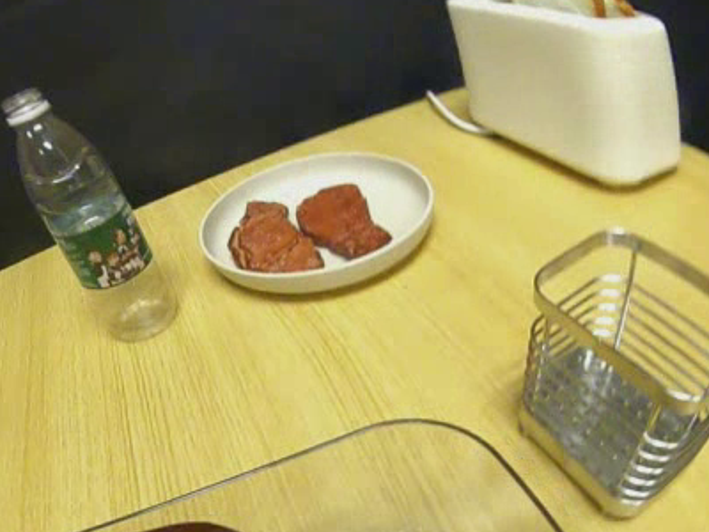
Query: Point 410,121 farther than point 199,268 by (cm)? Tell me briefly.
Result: Around 20 cm deeper.
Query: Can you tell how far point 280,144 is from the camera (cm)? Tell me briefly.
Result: It's roughly 74 cm from the lens.
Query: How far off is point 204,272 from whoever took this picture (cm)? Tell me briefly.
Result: About 48 cm from the camera.
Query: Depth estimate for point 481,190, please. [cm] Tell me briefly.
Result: It's roughly 51 cm from the lens.
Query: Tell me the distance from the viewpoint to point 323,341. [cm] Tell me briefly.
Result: Its depth is about 38 cm.
